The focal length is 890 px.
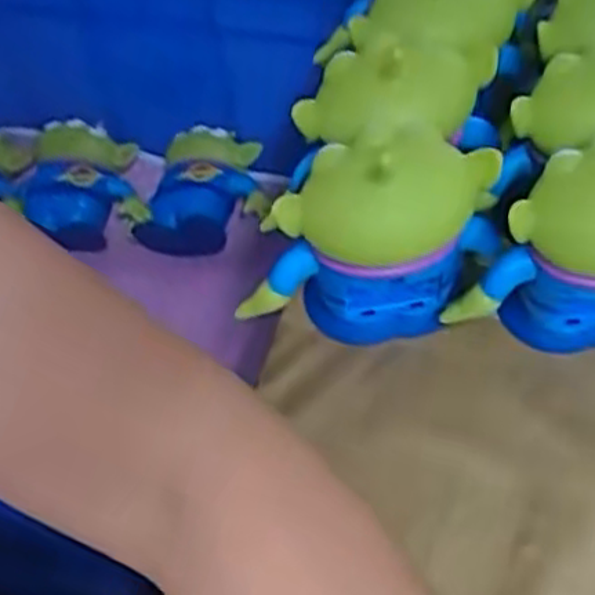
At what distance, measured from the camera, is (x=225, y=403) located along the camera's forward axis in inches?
11.03

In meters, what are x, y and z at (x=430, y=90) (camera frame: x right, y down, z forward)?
(0.090, -0.140, 0.609)

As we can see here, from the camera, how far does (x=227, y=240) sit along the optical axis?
0.969 metres

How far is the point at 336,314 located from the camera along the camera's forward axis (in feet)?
1.722

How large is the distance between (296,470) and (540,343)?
0.282 m

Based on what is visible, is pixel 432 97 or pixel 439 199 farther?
pixel 432 97

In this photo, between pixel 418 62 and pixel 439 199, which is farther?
pixel 418 62

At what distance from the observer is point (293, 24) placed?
1.018 metres

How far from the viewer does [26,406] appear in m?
0.266

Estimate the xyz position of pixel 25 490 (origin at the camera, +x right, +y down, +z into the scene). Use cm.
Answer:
(-8.5, 6.1, 28.2)

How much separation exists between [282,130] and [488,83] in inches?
19.17

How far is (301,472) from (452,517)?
0.202 metres

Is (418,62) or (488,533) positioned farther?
(418,62)

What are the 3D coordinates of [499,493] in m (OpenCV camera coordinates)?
(0.104, 0.101, 0.449)

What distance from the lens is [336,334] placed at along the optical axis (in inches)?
21.35

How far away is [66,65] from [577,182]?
0.937m

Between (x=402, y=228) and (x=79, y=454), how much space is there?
223 millimetres

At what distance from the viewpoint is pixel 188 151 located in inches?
41.02

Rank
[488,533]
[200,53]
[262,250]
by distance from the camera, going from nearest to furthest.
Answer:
[488,533] → [262,250] → [200,53]

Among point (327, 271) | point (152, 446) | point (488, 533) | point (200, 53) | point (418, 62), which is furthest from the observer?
point (200, 53)

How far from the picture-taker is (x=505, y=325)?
51.8 cm

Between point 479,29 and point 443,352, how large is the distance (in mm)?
193

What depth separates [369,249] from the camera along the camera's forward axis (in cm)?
45.0
